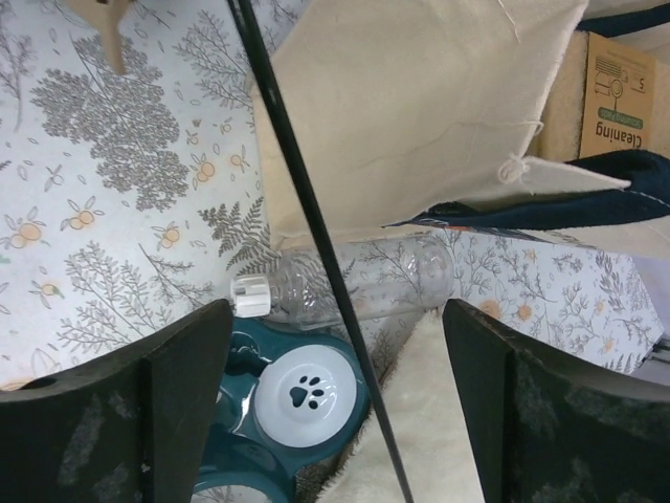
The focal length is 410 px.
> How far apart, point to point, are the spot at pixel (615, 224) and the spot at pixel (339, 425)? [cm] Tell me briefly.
Best guess: 28cm.
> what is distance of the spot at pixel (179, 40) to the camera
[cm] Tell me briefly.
I'd estimate 31cm.
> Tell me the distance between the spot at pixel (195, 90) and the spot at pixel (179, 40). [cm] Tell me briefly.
Roughly 4cm in a straight line.
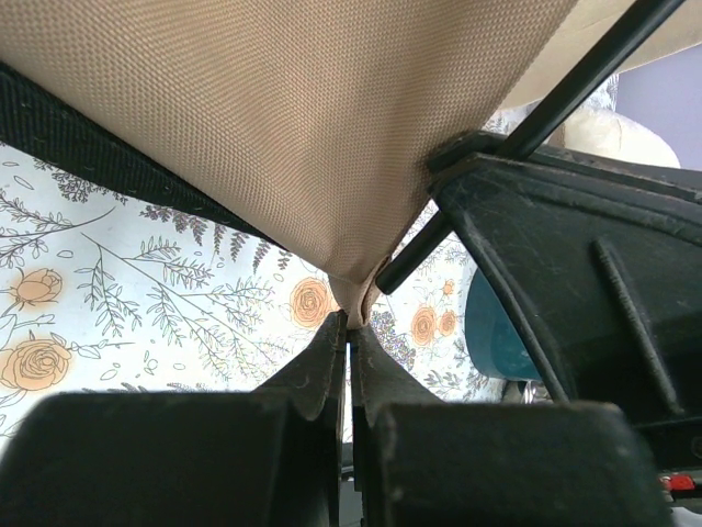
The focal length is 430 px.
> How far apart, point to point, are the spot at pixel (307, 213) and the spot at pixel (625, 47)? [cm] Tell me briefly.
Best guess: 8cm.
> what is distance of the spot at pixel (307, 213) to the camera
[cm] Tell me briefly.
I'd estimate 11cm.
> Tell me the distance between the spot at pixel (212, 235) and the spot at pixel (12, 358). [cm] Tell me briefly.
Roughly 12cm in a straight line.
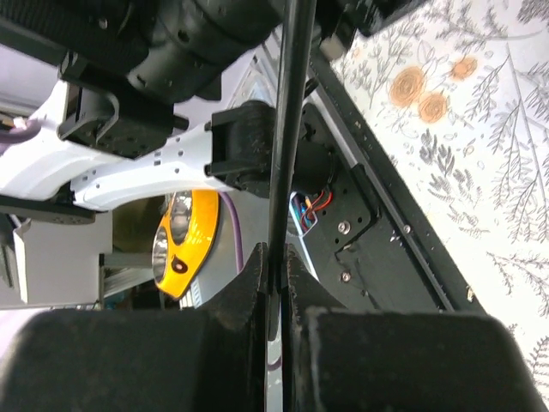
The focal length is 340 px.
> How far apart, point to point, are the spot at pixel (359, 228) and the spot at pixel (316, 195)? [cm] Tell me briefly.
Best guess: 8cm.
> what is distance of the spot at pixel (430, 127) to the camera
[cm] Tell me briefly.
I'd estimate 31cm.
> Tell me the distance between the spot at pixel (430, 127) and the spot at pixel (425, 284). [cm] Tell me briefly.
Roughly 14cm in a straight line.
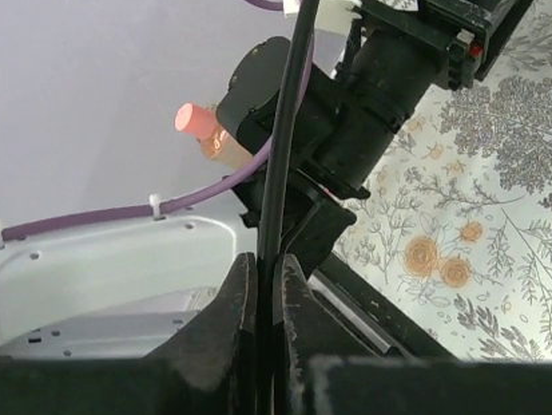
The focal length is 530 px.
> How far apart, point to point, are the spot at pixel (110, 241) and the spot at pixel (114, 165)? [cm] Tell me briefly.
Best guess: 37cm.
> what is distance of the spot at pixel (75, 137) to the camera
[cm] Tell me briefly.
I'd estimate 62cm.
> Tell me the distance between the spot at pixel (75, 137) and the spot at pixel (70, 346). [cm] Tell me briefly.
Roughly 34cm in a straight line.
